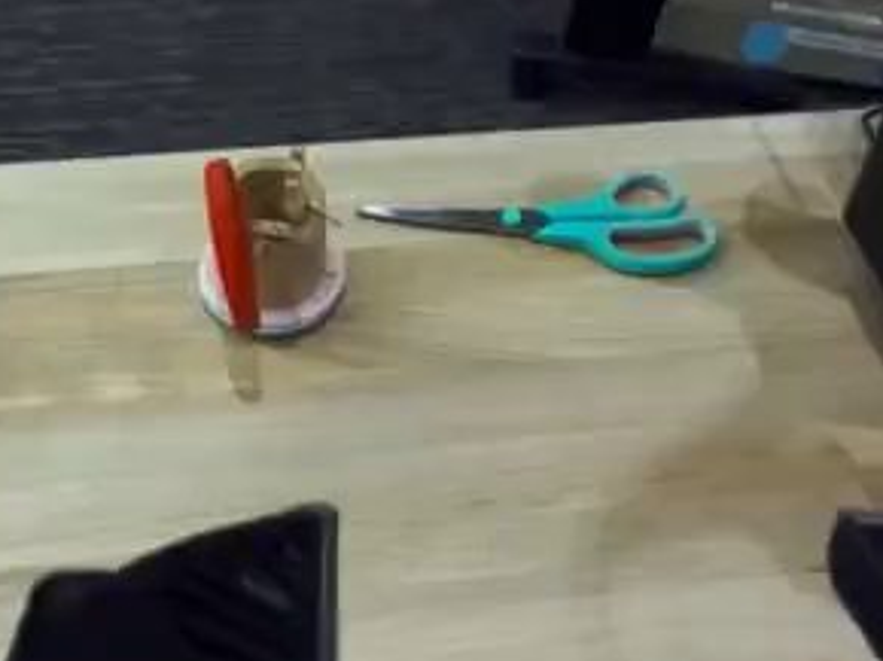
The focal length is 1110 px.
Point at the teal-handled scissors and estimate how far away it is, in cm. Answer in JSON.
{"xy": [631, 226], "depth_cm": 64.3}
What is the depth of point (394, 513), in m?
0.550
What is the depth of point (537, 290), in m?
0.629
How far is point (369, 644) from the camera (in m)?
0.513
